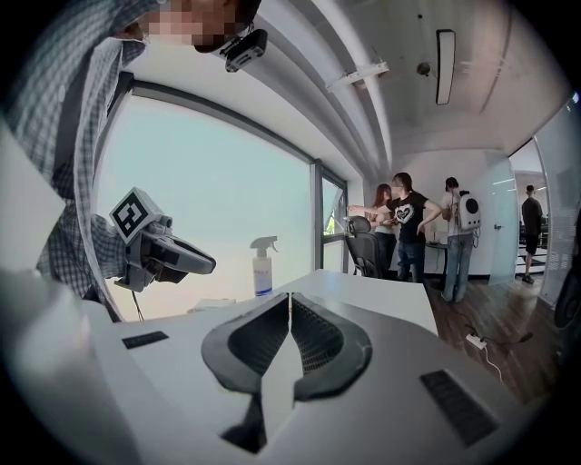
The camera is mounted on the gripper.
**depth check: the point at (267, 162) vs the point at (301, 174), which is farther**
the point at (301, 174)

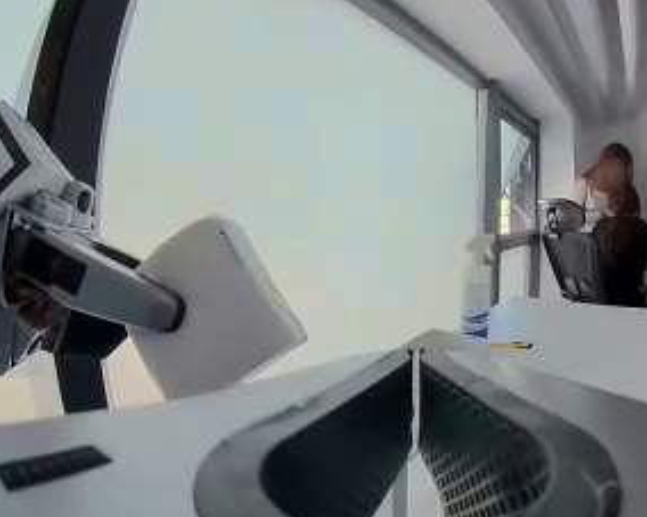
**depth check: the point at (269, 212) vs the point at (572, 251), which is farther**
the point at (572, 251)

